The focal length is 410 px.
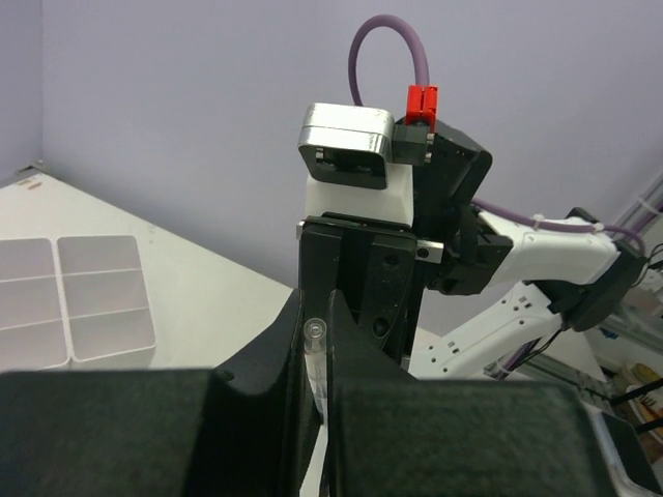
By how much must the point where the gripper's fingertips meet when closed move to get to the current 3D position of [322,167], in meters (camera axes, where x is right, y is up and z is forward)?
(0.001, 0.065, 0.045)

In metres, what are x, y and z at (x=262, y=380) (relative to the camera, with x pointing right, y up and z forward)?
(-0.014, -0.023, 0.073)

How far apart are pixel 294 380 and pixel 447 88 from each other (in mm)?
629

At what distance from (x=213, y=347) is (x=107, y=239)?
221mm

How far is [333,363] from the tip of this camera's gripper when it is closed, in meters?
0.07

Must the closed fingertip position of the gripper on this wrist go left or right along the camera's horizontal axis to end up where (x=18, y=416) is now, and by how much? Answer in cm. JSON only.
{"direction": "left", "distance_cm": 1.8}

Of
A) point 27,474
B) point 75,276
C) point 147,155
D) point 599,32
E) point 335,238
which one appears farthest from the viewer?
point 147,155

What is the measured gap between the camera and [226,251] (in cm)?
84.4

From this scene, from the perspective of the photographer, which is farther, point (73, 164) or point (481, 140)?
point (73, 164)

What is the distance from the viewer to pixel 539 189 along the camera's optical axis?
667 millimetres

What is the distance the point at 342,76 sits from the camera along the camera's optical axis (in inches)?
25.33

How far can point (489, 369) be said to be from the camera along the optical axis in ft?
2.72

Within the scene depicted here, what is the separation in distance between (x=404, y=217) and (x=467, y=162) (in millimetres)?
86

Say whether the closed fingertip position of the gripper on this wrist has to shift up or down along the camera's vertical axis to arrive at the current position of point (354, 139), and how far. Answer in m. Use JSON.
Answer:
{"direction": "up", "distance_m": 0.073}

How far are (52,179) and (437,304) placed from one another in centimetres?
80.0

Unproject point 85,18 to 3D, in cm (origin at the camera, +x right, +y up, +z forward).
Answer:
(-42.8, 39.6, 67.7)

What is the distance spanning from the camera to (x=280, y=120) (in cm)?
69.6

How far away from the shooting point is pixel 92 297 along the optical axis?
1.671 ft

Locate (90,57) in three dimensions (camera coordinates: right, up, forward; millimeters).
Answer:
(-438, 344, 708)

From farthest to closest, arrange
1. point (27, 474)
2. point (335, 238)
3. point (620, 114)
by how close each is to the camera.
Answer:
1. point (620, 114)
2. point (335, 238)
3. point (27, 474)

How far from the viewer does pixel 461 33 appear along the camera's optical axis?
58.3cm

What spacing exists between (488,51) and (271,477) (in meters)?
0.66

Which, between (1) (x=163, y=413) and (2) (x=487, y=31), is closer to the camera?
(1) (x=163, y=413)

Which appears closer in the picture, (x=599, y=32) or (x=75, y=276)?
(x=75, y=276)

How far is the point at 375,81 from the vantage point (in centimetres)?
63.6

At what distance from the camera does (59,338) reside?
18.00 inches

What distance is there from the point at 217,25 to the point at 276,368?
0.71 metres
